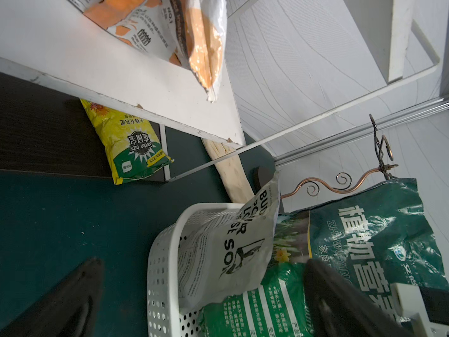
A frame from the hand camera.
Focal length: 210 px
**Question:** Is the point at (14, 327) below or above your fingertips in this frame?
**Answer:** In the frame, the point at (14, 327) is below the fingertips.

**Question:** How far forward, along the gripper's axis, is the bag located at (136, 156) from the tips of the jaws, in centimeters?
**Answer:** About 20.7cm, forward only.

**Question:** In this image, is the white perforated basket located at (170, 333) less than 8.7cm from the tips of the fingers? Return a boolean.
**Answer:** false

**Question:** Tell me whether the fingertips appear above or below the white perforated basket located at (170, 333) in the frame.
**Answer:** In the frame, the fingertips are above the white perforated basket located at (170, 333).

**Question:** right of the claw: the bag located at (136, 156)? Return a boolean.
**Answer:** false

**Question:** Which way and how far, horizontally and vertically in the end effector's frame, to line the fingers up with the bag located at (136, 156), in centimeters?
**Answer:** Shift 9.7cm left and 5.5cm down.

